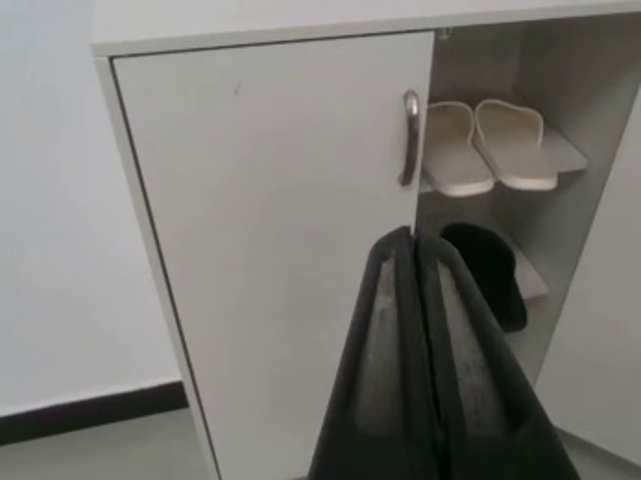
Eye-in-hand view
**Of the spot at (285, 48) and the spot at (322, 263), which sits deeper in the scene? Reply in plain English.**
The spot at (322, 263), it's more distant.

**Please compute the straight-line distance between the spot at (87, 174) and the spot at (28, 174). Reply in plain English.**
Just about 6.3 cm.

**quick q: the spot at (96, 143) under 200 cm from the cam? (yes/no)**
yes

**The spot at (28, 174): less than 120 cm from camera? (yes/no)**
yes

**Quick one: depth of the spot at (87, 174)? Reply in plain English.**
About 73.4 cm from the camera.

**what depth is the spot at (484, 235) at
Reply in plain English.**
Its depth is about 80.2 cm.

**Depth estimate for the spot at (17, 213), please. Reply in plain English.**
Its depth is about 74.4 cm.

